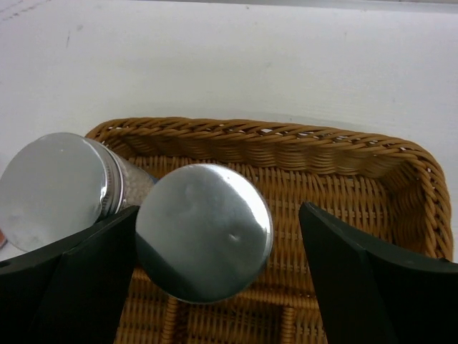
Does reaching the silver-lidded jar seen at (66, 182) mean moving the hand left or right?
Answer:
left
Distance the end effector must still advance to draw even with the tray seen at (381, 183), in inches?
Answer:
2.8
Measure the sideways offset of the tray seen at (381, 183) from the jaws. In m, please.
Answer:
0.140 right
